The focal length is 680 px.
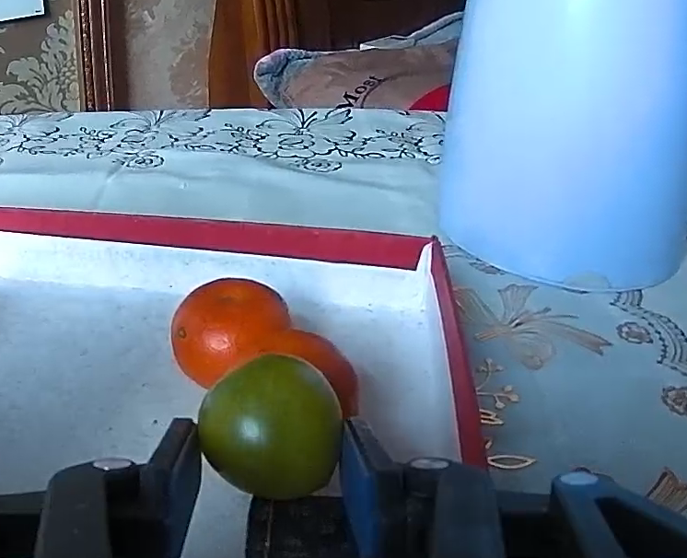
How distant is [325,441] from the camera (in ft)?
0.454

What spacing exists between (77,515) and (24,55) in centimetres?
100.3

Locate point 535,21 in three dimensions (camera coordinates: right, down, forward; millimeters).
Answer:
(95, -123, 309)

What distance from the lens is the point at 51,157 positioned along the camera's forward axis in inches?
18.05

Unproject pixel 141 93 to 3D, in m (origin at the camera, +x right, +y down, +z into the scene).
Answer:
(-0.350, -0.327, 1.139)

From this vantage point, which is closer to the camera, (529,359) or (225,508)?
(225,508)

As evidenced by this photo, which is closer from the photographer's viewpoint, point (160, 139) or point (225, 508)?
point (225, 508)

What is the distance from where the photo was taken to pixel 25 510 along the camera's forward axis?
0.087 metres

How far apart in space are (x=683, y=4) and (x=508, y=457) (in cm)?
23.1

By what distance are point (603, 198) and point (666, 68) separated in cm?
7.3

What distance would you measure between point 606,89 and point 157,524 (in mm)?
290

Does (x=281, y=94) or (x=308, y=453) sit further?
(x=281, y=94)

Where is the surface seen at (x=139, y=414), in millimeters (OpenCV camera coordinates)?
(-70, 47, 227)

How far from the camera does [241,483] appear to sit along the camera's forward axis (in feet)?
0.449

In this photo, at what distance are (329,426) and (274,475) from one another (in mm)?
15

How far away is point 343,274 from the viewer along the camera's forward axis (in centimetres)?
29.3

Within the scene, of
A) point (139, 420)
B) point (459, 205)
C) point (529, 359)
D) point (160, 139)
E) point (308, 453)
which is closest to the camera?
point (308, 453)

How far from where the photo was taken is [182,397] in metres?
0.236

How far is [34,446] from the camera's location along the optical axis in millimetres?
208

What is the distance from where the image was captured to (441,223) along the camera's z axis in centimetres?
38.5

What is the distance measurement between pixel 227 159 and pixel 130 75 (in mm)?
758

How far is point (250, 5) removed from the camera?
3.632 ft

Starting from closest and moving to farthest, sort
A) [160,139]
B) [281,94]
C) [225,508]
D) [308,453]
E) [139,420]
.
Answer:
[308,453] < [225,508] < [139,420] < [160,139] < [281,94]
